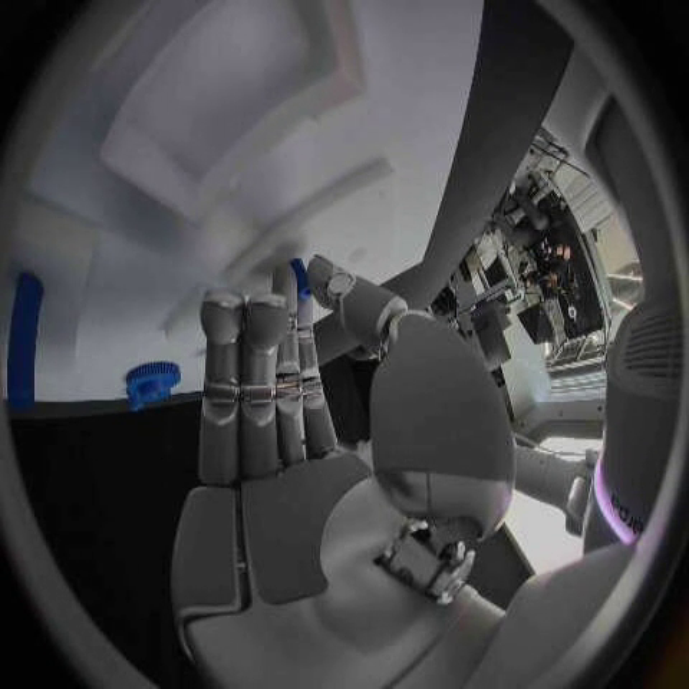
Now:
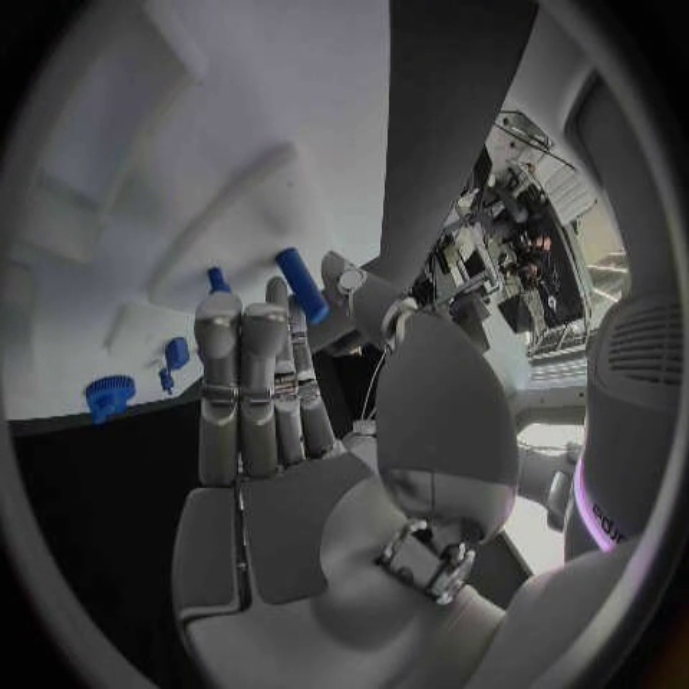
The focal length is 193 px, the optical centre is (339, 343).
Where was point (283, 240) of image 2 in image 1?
[357, 241]
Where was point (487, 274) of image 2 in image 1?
[508, 283]
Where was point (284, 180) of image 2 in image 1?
[374, 188]
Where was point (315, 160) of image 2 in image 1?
[398, 175]
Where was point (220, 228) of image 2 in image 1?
[314, 222]
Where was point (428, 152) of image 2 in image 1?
[475, 174]
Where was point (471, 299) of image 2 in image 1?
[492, 307]
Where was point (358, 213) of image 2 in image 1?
[416, 222]
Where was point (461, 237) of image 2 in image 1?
[483, 245]
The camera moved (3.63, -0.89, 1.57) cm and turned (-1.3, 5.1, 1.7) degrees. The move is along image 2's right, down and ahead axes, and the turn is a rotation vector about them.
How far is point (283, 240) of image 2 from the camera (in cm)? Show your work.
In image 1: (357, 241)
Lens distortion: too large to triangulate
Depth ~ 11.7 cm
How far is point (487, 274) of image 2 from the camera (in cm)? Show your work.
In image 1: (508, 283)
Lens distortion: too large to triangulate
Depth ~ 106.7 cm
